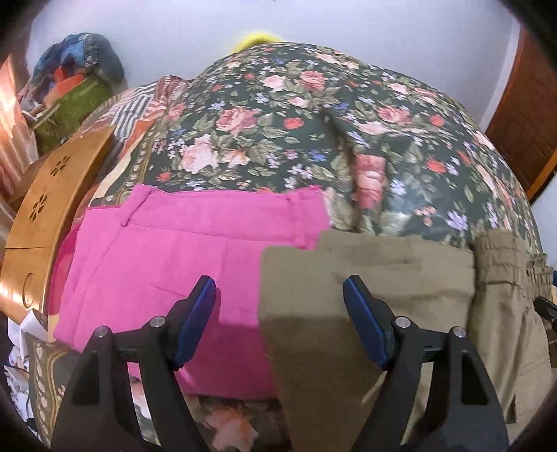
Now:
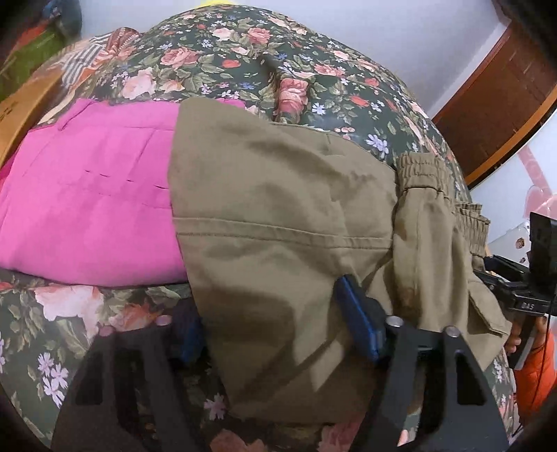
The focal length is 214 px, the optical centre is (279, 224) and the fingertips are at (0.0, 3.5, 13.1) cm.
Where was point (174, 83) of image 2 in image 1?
[237, 154]
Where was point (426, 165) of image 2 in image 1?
[504, 250]
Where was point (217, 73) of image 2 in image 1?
[281, 138]
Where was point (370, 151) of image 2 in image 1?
[450, 235]
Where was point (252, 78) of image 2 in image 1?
[320, 142]
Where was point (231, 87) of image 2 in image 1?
[300, 159]
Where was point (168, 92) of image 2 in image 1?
[233, 167]
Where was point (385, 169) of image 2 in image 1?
[464, 259]
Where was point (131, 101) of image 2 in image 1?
[195, 176]
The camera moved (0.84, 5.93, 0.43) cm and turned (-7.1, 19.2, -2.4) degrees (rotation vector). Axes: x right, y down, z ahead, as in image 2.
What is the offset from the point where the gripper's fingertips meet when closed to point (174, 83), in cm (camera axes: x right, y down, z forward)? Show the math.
In image 1: (237, 154)
Lens distortion: too large to triangulate
Estimated depth ≈ 20.1 cm
Right of the camera ≈ -13.2 cm
Down from the camera ≈ -17.6 cm
From the fingertips = (right, down, depth) − fingertips = (-13.2, -17.6, 20.1) − (0.0, 3.5, 13.1) = (-13.2, -21.1, 7.0) cm
Between the fingers? no
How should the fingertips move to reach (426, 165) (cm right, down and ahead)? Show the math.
In image 1: (504, 250)
Lens distortion: too large to triangulate
Estimated depth ≈ 14.4 cm
Right of the camera ≈ 12.4 cm
Down from the camera ≈ -5.0 cm
From the fingertips = (right, down, depth) − fingertips = (12.4, -5.0, 14.4) − (0.0, 3.5, 13.1) = (12.4, -8.5, 1.3) cm
Between the fingers? no
